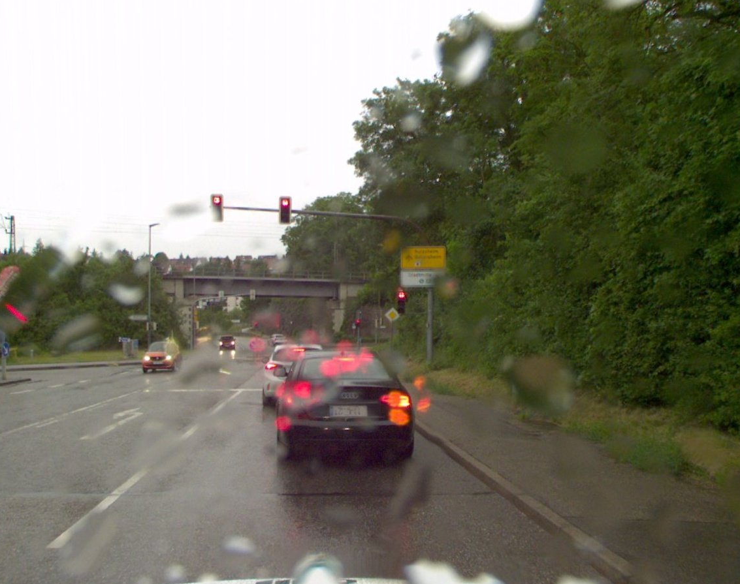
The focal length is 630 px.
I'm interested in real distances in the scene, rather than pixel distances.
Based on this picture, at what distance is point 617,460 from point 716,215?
311 centimetres

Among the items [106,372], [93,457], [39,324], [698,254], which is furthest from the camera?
[39,324]

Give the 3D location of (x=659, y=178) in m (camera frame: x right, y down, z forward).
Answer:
(3.68, -1.42, 8.91)

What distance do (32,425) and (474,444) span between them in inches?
310

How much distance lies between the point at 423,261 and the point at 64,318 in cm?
4721

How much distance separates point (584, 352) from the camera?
12.1m

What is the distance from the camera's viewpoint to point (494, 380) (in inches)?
643

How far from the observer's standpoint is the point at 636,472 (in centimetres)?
726

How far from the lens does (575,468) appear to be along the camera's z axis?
718cm

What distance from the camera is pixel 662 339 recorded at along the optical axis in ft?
31.5

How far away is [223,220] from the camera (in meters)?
22.6

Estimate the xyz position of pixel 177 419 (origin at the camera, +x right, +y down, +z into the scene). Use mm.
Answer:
(-3765, 2428, 11678)

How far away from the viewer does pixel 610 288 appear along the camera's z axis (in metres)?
11.3

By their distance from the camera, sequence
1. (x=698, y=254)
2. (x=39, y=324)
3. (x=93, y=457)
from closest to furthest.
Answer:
(x=93, y=457)
(x=698, y=254)
(x=39, y=324)

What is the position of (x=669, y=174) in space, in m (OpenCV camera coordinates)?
(3.78, -1.46, 8.85)

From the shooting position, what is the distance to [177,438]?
31.0ft

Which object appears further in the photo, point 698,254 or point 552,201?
point 552,201

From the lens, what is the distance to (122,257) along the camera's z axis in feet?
222

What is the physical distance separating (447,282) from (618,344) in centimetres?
1749

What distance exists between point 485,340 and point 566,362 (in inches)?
267

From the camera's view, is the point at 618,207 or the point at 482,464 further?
the point at 618,207

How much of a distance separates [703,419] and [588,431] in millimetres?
1818

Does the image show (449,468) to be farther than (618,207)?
No
